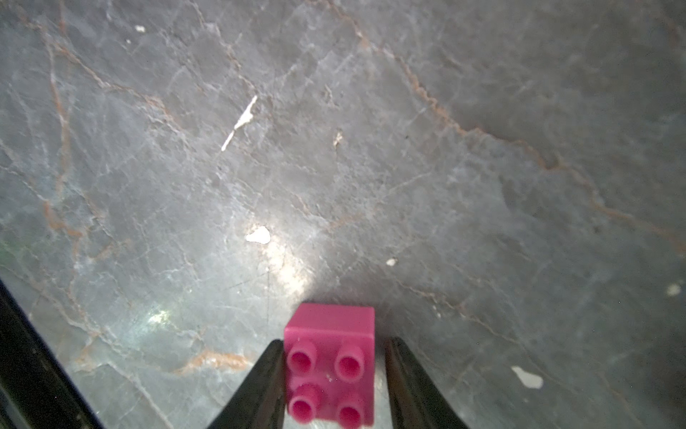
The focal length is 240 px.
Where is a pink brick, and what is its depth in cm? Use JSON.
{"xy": [327, 333], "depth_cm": 8.2}
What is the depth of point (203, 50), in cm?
9.9
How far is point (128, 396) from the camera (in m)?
0.12
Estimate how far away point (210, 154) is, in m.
0.10
